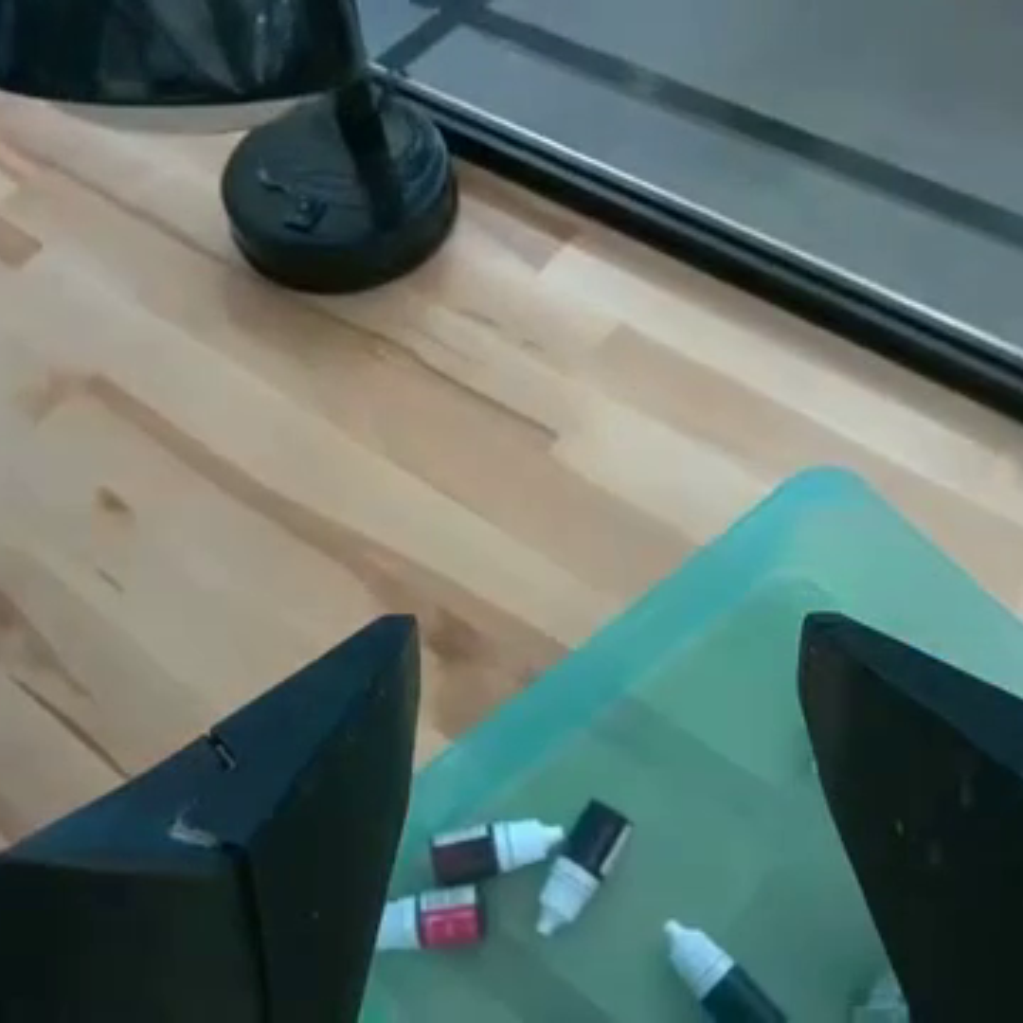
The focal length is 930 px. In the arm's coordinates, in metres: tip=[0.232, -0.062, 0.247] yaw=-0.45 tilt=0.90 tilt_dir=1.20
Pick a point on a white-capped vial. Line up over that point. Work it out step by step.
White-capped vial: pixel (484, 851)
Going straight down, the gripper lands at: (641, 924)
Offset right in the picture ≈ -0.056 m
Offset up in the picture ≈ 0.024 m
Picture right, in the arm's axes = (cos(yaw), sin(yaw)) = (cos(-0.45), sin(-0.45)) = (0.900, -0.435)
Picture up, in the arm's axes = (-sin(yaw), cos(yaw)) = (0.435, 0.900)
Move = offset right × picture right + offset up × picture up = -0.056 × (0.900, -0.435) + 0.024 × (0.435, 0.900) = (-0.040, 0.046) m
Goal = tip + move = (0.232, -0.062) + (-0.040, 0.046) = (0.192, -0.016) m
Length of the move = √((-0.040)² + 0.046²) = 0.061 m
Already lined up (within 0.02 m)? 0.061 ≥ 0.02, so no
